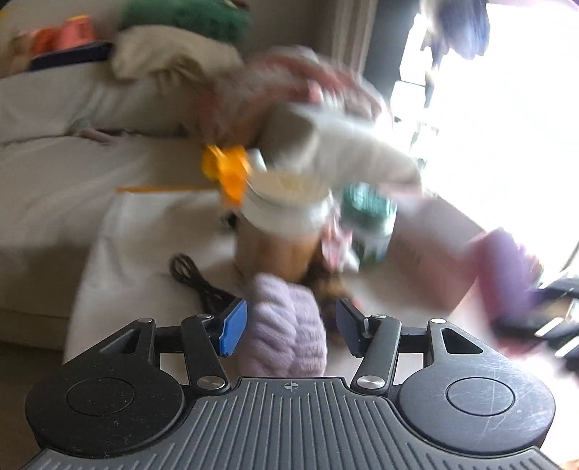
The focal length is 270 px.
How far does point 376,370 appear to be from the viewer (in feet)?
0.214

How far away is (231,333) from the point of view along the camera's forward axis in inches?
4.03

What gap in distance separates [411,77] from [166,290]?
10.527 ft

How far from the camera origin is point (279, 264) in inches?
8.56

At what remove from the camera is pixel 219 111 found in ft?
2.154

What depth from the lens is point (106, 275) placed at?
0.216 meters

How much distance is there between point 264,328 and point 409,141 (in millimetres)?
2838

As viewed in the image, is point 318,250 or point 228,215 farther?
point 228,215

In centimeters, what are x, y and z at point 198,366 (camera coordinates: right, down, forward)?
(-2.5, 3.5, 6.6)

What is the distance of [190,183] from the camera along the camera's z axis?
54.3 cm

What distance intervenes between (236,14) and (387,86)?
2.135 feet

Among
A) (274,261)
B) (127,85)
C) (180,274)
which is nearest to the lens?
(274,261)

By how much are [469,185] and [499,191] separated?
0.325 metres

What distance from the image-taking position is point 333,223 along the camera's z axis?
0.819 ft

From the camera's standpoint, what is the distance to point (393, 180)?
1.592 feet

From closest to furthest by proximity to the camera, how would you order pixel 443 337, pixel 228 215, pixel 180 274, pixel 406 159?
1. pixel 443 337
2. pixel 180 274
3. pixel 228 215
4. pixel 406 159

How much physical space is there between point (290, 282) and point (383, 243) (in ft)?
0.384

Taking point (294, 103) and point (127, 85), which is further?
point (127, 85)

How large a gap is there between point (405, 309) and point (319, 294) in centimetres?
12.2

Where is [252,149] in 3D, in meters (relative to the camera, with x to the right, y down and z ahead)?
(-0.098, -0.229, 0.660)

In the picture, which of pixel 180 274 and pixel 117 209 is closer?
pixel 180 274

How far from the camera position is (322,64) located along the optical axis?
57.0 cm

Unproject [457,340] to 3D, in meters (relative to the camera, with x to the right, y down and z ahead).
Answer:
(0.058, 0.035, 0.076)
